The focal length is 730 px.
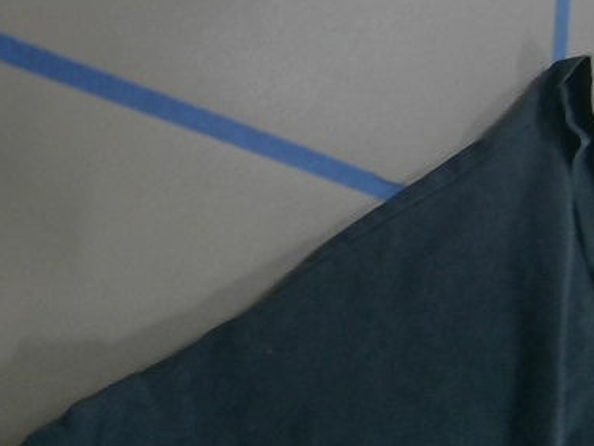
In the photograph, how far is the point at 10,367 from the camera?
23.1 cm

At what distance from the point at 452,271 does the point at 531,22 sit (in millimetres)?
143

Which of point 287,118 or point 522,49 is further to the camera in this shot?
point 522,49

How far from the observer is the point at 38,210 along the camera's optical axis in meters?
0.24

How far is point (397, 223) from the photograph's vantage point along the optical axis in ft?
1.02

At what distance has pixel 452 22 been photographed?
1.139ft

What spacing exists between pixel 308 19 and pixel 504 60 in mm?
110

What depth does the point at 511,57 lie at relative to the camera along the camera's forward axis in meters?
0.36

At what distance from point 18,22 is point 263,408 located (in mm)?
162

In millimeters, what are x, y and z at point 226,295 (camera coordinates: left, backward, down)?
(26, -272, 27)

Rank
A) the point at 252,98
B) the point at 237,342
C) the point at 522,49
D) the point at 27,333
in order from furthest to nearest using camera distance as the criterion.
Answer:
the point at 522,49
the point at 252,98
the point at 237,342
the point at 27,333

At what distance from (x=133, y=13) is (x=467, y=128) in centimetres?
16.3

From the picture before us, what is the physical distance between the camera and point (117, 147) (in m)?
0.26

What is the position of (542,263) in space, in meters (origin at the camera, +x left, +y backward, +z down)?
(-0.108, -0.340, 0.018)

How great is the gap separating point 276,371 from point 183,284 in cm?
4.7

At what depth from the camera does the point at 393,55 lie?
0.33m

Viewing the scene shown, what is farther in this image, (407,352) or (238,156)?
(407,352)

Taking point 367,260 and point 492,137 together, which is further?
point 492,137

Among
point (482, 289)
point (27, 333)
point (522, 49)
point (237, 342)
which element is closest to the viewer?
point (27, 333)

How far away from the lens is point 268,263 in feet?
0.93

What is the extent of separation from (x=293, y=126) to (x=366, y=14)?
0.07m

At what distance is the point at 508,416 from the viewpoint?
321mm

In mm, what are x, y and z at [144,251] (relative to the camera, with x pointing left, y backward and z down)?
(54, -259, 10)
